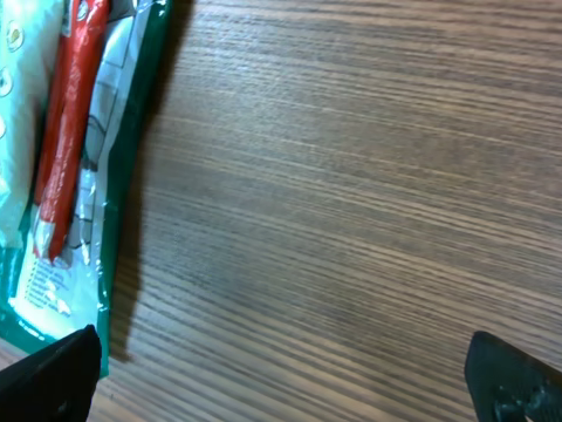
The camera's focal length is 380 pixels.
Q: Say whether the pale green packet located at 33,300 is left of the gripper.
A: Yes.
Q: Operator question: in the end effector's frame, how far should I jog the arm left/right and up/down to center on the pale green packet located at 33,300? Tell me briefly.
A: Go 0.141 metres to the left and 0.063 metres down.
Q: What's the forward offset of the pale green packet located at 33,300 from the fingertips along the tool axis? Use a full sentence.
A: For the fingertips to be even with the pale green packet located at 33,300, the arm must advance 0.099 metres.
